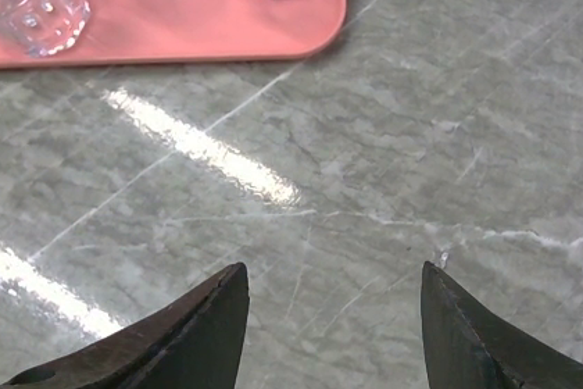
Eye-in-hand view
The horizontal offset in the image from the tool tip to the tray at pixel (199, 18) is 9.7 centimeters left.
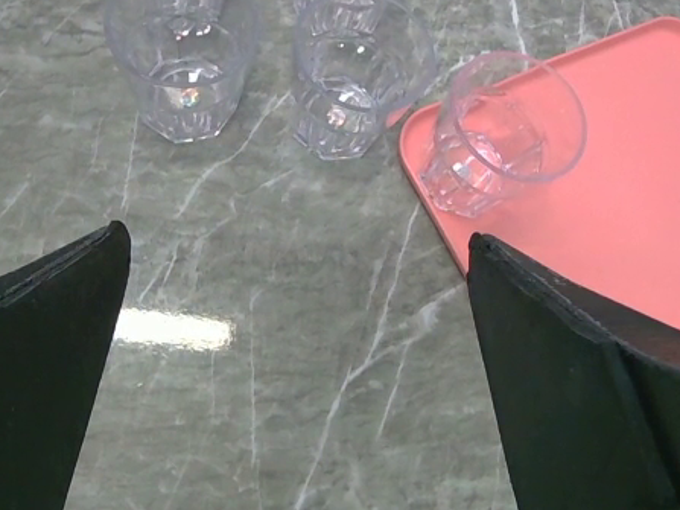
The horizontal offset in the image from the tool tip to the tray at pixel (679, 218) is 26.9 centimeters right.
